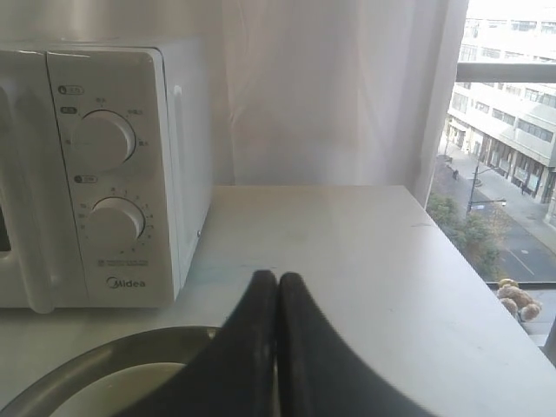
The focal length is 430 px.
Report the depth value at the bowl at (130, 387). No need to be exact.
33 cm.
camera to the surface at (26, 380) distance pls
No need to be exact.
37 cm.
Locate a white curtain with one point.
(330, 87)
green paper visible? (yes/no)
No.
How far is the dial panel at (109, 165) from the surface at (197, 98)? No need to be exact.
21 cm.
